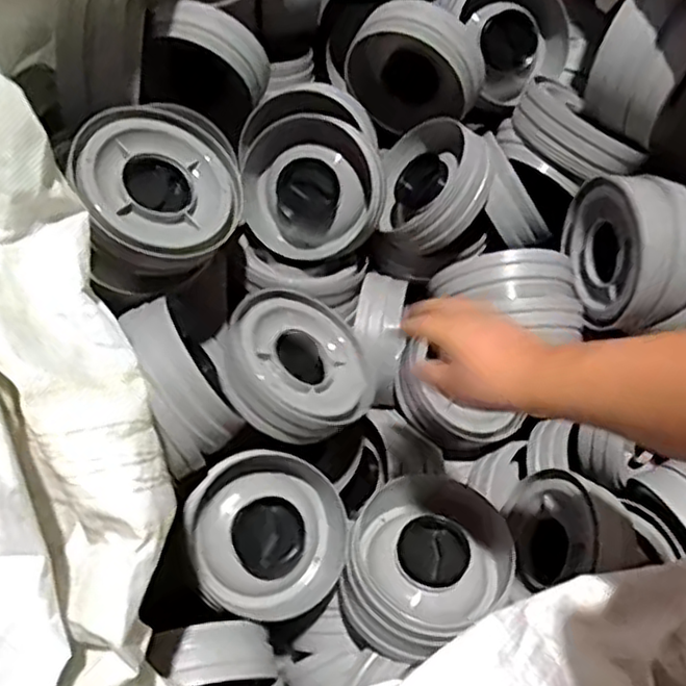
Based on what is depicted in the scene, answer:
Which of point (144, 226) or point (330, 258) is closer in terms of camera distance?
point (144, 226)

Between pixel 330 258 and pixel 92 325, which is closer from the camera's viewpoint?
pixel 92 325

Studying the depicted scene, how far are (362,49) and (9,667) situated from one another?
0.74 m

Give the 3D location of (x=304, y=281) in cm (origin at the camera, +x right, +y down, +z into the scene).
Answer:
(-4.3, -6.9, 81.2)

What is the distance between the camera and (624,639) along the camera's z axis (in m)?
0.59

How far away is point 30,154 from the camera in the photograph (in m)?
0.45

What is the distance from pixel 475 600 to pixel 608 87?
566mm

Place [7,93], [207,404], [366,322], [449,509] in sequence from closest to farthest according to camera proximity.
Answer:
[7,93], [207,404], [449,509], [366,322]

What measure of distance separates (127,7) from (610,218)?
1.916 feet

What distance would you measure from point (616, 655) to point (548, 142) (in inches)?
20.36

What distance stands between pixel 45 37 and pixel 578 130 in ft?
1.93

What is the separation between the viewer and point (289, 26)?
0.96m

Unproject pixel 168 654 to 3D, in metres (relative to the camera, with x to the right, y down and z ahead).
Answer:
(-0.148, 0.263, 0.611)

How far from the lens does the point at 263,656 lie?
0.66m

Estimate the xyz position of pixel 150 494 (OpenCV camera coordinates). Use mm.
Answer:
(-121, 95, 453)

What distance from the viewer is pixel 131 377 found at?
18.68 inches

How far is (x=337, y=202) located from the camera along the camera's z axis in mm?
805

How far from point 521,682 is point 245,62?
2.275 feet

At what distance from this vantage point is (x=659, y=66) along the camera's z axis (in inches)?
29.15

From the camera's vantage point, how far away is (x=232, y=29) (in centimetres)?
81.3

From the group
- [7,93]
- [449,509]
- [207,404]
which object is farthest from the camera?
[449,509]

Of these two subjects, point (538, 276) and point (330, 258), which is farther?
point (330, 258)

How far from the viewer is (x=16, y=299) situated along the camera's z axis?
45.6 centimetres
